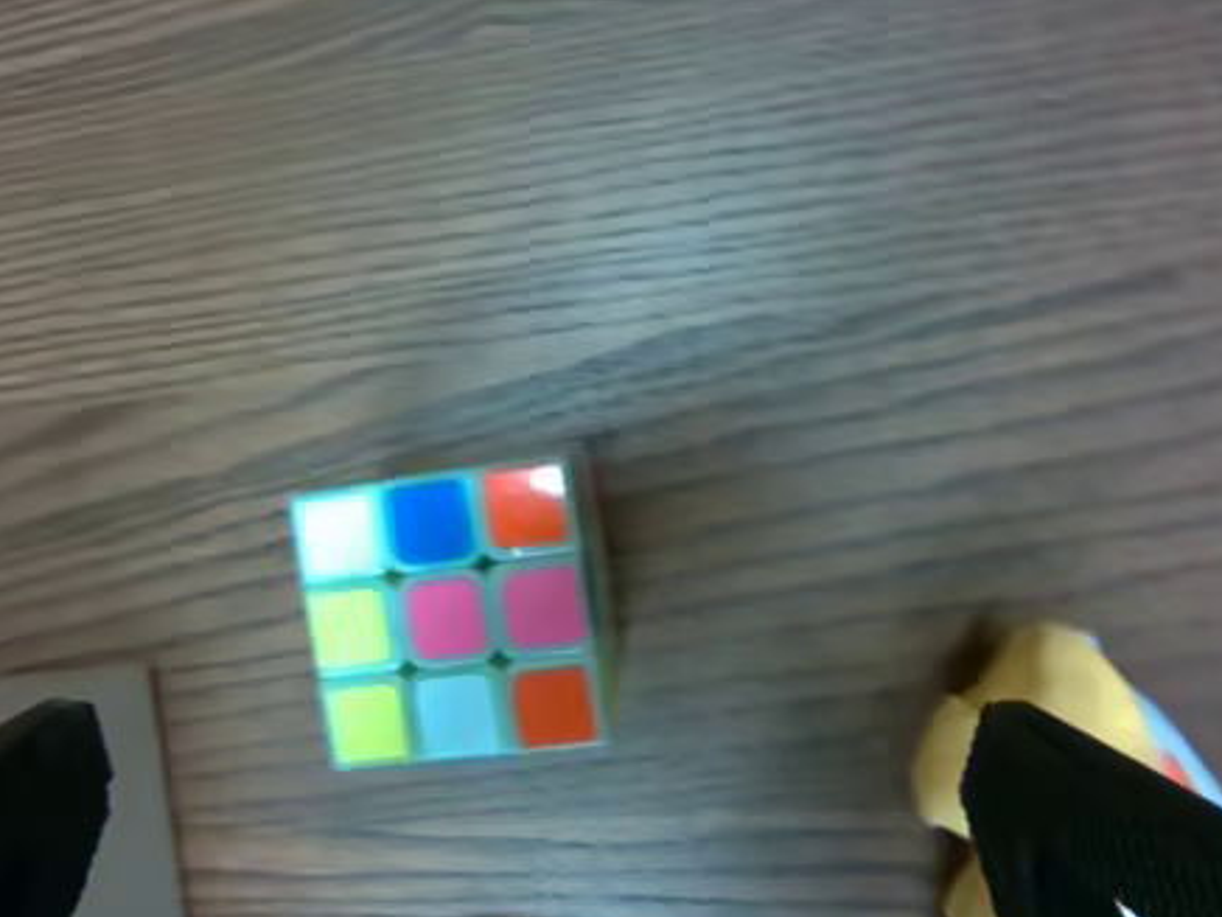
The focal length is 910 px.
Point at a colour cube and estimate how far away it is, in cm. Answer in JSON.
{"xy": [452, 559], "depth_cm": 17.6}
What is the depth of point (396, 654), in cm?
17.8
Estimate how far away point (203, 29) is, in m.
0.24
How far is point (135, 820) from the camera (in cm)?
24.9
